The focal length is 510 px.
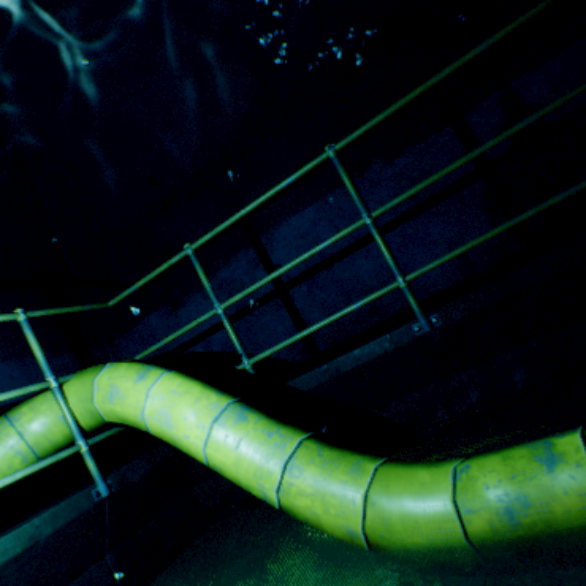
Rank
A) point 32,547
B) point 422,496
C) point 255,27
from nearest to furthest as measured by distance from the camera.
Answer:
1. point 422,496
2. point 32,547
3. point 255,27

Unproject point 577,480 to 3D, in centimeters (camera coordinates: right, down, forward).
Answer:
(95, 64, 174)

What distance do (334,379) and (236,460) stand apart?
115cm

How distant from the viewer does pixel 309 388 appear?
11.7ft

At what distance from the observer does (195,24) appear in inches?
180

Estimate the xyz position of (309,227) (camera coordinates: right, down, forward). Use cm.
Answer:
(14, -61, 493)

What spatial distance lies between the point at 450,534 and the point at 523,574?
0.98 feet

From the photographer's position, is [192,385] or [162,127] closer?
[192,385]

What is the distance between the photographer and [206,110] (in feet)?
16.2

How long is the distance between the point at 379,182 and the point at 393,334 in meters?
1.84

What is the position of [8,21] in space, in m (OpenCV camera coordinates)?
(-2.40, -2.26, 4.26)

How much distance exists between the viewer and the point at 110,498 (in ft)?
10.3

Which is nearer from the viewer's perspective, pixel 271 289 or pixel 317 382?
pixel 317 382

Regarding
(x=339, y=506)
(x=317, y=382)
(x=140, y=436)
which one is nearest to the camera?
(x=339, y=506)

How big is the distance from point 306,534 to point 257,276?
256 centimetres

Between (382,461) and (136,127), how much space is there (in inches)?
163

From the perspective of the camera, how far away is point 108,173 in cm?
531

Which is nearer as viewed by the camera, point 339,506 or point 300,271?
point 339,506

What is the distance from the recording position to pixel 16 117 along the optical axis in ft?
16.1

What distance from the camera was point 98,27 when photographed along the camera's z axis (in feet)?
14.7

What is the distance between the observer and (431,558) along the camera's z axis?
205cm

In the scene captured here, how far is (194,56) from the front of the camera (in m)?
4.72

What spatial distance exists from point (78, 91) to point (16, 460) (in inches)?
137
